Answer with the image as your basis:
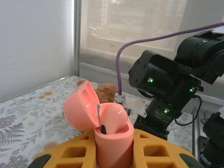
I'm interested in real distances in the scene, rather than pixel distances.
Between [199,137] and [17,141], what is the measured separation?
59.2 centimetres

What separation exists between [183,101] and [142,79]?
9.4cm

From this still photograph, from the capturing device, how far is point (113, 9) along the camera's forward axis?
2.575 ft

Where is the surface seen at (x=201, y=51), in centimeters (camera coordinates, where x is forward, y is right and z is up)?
(23.1, 14.6, 5.2)

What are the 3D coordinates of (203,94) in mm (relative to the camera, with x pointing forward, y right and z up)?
(707, 455, -55)

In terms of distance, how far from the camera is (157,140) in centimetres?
7.7

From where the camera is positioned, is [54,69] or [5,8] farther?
[54,69]

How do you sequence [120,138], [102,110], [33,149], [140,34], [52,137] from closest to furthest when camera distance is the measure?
1. [120,138]
2. [102,110]
3. [33,149]
4. [52,137]
5. [140,34]

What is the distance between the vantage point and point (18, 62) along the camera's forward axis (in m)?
0.647

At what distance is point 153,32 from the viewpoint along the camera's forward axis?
2.415ft

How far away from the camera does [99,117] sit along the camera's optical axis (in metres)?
0.081

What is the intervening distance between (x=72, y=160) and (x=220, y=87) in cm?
81.5

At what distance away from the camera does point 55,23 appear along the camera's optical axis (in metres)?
0.756

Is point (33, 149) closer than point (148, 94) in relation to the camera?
No

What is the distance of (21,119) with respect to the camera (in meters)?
0.494

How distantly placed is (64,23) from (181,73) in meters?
0.759

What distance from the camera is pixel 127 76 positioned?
872mm
